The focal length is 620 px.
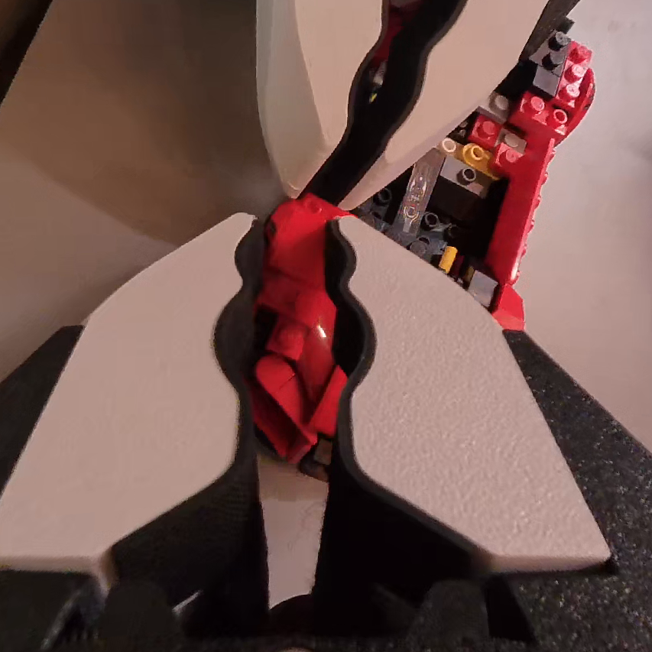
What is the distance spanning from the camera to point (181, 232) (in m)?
0.161

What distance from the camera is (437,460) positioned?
0.252 ft

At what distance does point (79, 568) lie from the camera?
0.212 feet

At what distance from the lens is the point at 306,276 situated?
14.1 centimetres

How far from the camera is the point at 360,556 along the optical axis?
0.261 ft

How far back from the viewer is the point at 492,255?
0.171 m

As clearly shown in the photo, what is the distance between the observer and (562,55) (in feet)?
0.596

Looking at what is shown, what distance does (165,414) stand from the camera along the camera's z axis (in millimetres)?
80
